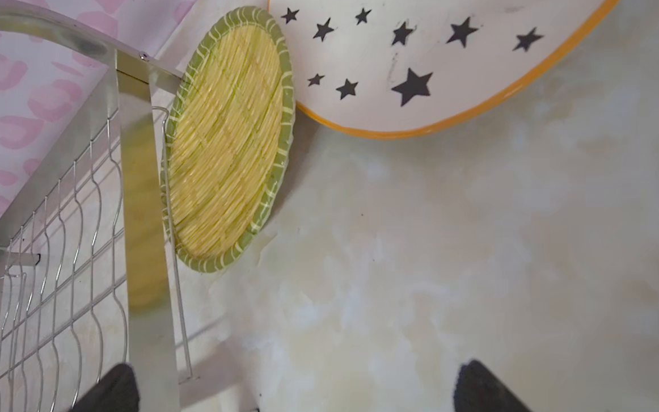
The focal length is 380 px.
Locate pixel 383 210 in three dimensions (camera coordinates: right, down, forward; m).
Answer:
(0.028, 0.001, 0.214)

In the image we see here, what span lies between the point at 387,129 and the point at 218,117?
0.533 feet

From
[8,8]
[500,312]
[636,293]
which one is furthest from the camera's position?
[8,8]

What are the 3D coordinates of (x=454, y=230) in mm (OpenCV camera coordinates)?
(59, 10, 191)

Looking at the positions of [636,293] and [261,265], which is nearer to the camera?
[636,293]

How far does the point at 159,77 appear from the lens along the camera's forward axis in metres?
0.316

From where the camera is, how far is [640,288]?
0.152 metres

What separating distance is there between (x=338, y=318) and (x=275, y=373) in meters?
0.056

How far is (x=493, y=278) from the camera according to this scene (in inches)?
7.06

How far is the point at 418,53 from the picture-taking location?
20.3cm

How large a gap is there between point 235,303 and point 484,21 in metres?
0.220

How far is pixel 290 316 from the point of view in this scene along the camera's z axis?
9.40 inches

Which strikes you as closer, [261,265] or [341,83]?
[341,83]

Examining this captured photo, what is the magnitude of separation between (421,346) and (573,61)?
5.40 inches

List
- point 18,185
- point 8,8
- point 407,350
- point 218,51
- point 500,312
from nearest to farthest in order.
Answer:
point 500,312 < point 407,350 < point 8,8 < point 218,51 < point 18,185

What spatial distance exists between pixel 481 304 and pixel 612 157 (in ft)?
0.248

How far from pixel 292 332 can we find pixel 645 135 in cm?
19.0

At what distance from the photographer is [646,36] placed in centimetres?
15.9

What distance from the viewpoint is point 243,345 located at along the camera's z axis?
0.258 meters

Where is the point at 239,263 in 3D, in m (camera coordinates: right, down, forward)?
(-0.067, 0.038, 0.275)

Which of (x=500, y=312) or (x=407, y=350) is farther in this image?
(x=407, y=350)

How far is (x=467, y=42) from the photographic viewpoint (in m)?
0.188

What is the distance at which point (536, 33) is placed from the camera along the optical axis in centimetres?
16.6
